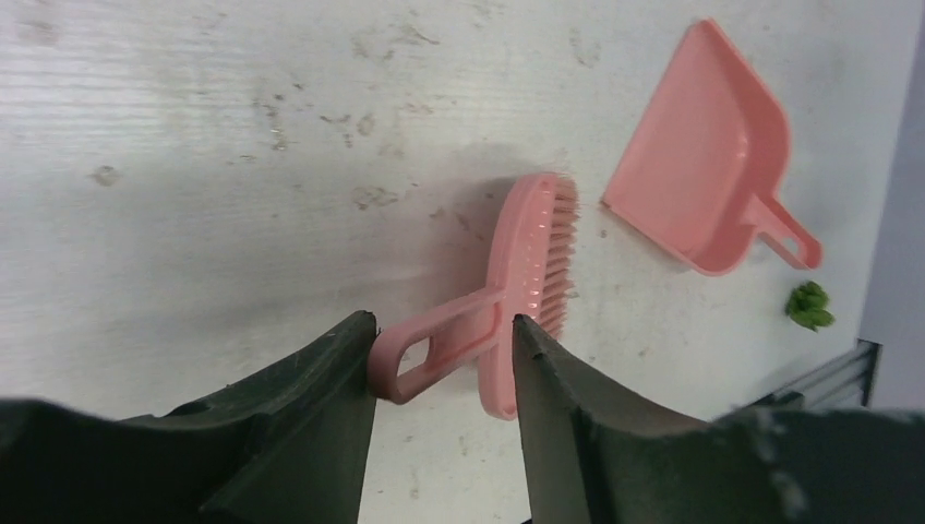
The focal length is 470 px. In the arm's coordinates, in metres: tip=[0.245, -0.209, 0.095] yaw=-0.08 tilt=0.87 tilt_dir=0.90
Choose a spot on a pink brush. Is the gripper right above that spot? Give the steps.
Pink brush: at (483, 341)
Going straight down, the gripper lands at: (347, 273)
Offset right in the picture ≈ 0.025 m
Offset up in the picture ≈ -0.015 m
Picture right, in the arm's axes = (cos(yaw), sin(yaw)) = (cos(-0.08), sin(-0.08)) = (0.997, -0.080)
Picture up, in the arm's axes = (-sin(yaw), cos(yaw)) = (0.080, 0.997)
Move = offset right × picture right + offset up × picture up = 0.025 × (0.997, -0.080) + (-0.015) × (0.080, 0.997) = (0.024, -0.017) m
Goal = tip + move = (0.245, -0.209) + (0.024, -0.017) = (0.269, -0.226) m
Distance to move = √(0.024² + (-0.017)²) = 0.029 m
Lined up (within 0.02 m)? 0.029 ≥ 0.02, so no
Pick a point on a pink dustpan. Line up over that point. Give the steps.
Pink dustpan: at (692, 190)
Going straight down, the gripper lands at: (347, 273)
Offset right in the picture ≈ 0.263 m
Offset up in the picture ≈ 0.036 m
Picture right, in the arm's axes = (cos(yaw), sin(yaw)) = (cos(-0.08), sin(-0.08)) = (0.997, -0.080)
Picture up, in the arm's axes = (-sin(yaw), cos(yaw)) = (0.080, 0.997)
Move = offset right × picture right + offset up × picture up = 0.263 × (0.997, -0.080) + 0.036 × (0.080, 0.997) = (0.265, 0.015) m
Goal = tip + move = (0.245, -0.209) + (0.265, 0.015) = (0.510, -0.194) m
Distance to move = √(0.265² + 0.015²) = 0.265 m
Lined up already (within 0.02 m)? 0.265 ≥ 0.02, so no
